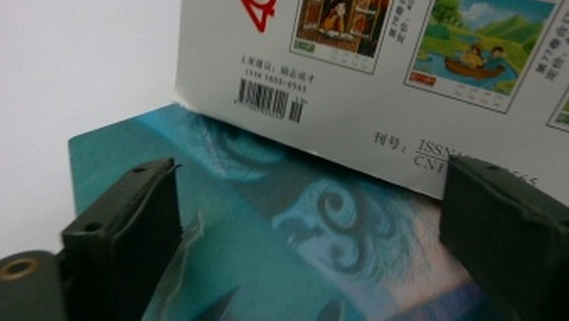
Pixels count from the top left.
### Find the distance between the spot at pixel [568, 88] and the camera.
9.1 cm

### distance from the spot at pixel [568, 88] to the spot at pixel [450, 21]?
3.4 cm

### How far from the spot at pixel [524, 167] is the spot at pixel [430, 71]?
3.5 cm

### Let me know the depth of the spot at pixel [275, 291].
10.1 cm

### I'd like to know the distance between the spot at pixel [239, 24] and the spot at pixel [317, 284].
8.7 cm

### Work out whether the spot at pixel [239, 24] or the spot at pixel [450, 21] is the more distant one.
the spot at pixel [239, 24]

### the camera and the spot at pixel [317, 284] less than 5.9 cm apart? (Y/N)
N

